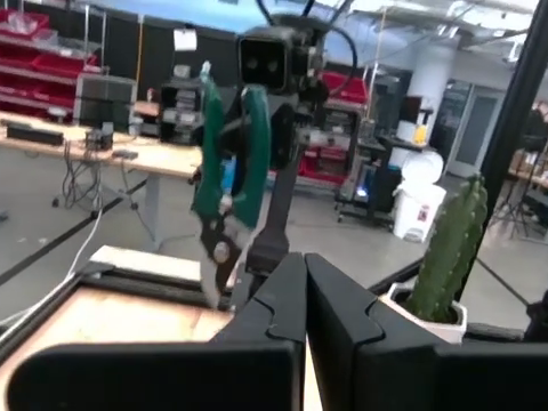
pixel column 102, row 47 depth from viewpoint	470 centimetres.
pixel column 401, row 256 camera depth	347 centimetres.
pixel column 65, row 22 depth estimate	459 centimetres.
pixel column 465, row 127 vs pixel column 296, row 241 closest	Pixel column 296, row 241.
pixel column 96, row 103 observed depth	303 centimetres.
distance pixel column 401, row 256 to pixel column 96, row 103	300 centimetres.
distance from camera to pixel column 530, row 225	494 centimetres.
